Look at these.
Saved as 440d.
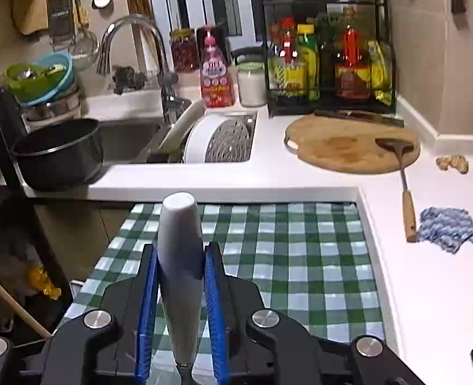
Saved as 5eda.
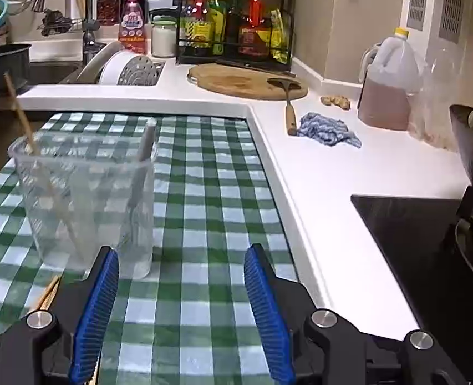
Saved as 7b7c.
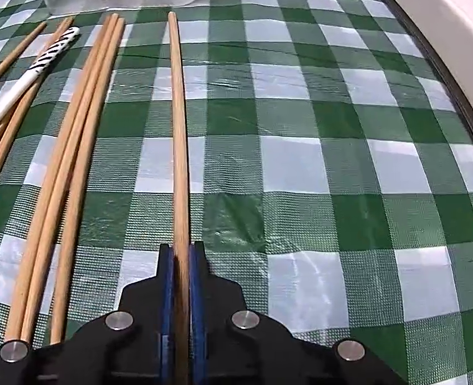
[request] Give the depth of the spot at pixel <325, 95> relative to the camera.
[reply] 0.186 m
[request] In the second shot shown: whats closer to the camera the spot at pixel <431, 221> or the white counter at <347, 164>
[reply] The spot at pixel <431, 221>
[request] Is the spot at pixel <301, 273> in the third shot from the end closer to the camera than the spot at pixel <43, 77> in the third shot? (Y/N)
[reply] N
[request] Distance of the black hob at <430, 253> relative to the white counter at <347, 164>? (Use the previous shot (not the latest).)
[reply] 0.239 m
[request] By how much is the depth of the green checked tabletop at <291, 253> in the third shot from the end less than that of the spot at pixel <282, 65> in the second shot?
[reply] 0.558 m
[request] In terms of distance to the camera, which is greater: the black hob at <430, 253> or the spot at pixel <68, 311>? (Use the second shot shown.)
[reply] The black hob at <430, 253>
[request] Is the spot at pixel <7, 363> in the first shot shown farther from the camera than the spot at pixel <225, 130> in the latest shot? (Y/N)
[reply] N
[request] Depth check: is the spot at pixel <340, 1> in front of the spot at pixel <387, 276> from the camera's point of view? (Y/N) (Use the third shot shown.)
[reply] N
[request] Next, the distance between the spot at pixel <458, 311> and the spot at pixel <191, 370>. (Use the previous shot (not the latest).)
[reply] 0.289 m
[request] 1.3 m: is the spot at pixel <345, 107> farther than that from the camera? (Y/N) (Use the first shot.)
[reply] N
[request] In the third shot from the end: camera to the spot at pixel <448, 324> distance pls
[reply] 0.356 m
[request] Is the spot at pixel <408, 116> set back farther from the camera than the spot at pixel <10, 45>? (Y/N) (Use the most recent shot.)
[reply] N
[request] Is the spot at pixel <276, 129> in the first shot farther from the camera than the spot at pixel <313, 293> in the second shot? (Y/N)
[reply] Y
